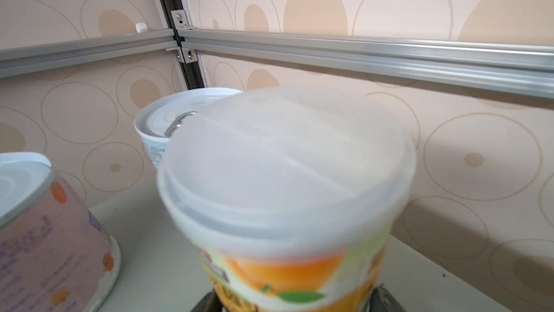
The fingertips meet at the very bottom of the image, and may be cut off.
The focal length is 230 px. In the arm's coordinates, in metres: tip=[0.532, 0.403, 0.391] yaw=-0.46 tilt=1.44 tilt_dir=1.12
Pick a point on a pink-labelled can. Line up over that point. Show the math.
Pink-labelled can: pixel (47, 256)
Going straight down, the gripper lands at: (294, 300)
Offset right in the image ≈ -0.102 m
Offset up in the image ≈ 0.011 m
Image right, in the arm's axes = (cos(yaw), sin(yaw)) = (cos(-0.46), sin(-0.46)) = (0.896, -0.444)
Image up, in the arm's axes = (-sin(yaw), cos(yaw)) = (0.444, 0.896)
Move = offset right · image right + offset up · image up = -0.102 · (0.896, -0.444) + 0.011 · (0.444, 0.896) = (-0.087, 0.055) m
Goal = tip + move = (0.532, 0.403) + (-0.087, 0.055) = (0.445, 0.458) m
Distance to move = √((-0.087)² + 0.055²) = 0.103 m
Lined up already (within 0.02 m)? 0.103 ≥ 0.02, so no
